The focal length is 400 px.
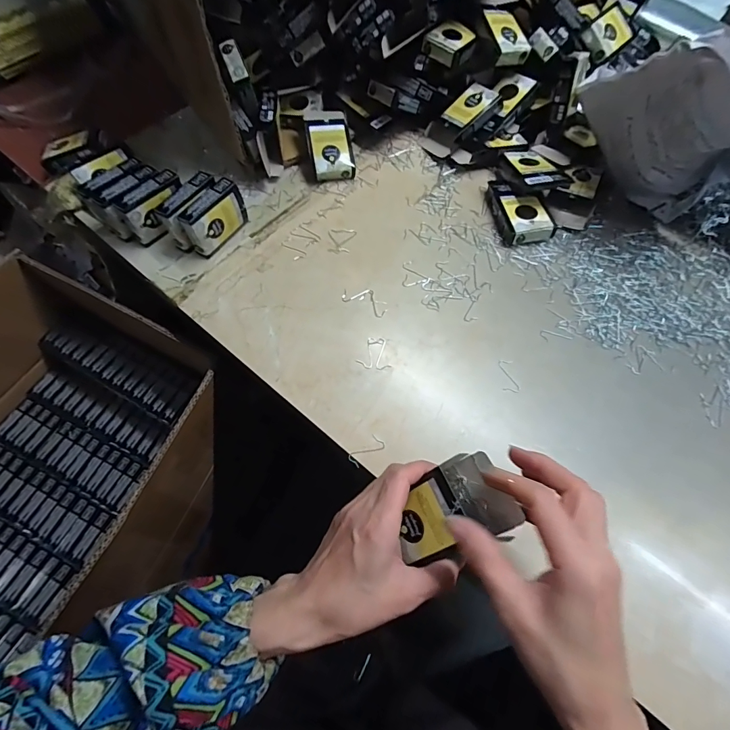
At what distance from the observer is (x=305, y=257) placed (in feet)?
1.537

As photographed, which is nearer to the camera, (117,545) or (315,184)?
(117,545)

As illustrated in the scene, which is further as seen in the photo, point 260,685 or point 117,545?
point 117,545

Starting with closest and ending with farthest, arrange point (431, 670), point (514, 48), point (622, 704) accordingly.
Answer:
point (622, 704) → point (431, 670) → point (514, 48)

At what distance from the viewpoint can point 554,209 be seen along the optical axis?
19.68 inches

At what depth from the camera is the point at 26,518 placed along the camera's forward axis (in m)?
0.557

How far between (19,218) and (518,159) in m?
0.904

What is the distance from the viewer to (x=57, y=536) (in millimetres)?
546

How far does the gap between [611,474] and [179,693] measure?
1.214ft

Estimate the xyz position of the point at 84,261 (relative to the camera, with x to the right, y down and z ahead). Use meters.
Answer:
(-0.574, -0.211, 0.821)

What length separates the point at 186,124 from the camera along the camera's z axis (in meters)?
0.576

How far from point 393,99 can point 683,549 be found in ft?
1.861

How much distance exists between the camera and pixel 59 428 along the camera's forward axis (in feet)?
1.992

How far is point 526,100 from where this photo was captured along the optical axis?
0.518 meters

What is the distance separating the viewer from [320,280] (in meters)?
0.451

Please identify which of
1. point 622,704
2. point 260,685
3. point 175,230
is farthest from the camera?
point 175,230

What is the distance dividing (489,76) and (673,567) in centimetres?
59.6

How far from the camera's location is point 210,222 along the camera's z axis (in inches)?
17.28

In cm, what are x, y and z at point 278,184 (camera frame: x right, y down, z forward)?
(-11.3, -23.4, 52.2)

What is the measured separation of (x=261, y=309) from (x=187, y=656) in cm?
30.6

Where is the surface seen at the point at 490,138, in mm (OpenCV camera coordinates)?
(164, -296, 526)

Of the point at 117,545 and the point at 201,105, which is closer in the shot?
the point at 117,545

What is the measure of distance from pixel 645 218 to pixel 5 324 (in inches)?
33.82
